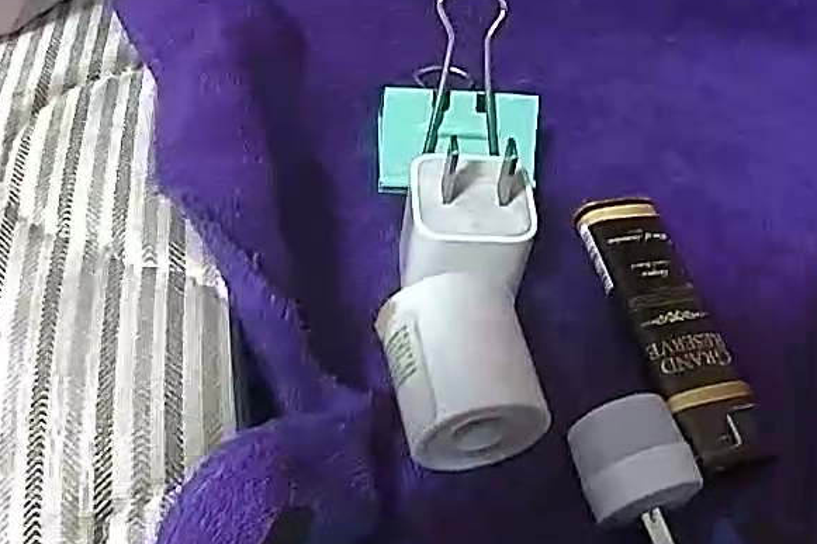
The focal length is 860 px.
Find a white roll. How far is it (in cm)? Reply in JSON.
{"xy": [460, 380], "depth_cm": 16.1}
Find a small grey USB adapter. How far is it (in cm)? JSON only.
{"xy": [636, 464], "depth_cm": 16.4}
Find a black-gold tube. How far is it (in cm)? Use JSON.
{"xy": [671, 338], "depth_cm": 19.8}
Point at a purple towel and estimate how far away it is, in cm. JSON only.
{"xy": [720, 63], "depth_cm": 28.3}
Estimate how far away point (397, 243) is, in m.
0.210
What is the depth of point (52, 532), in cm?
15.4
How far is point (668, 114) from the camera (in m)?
0.263
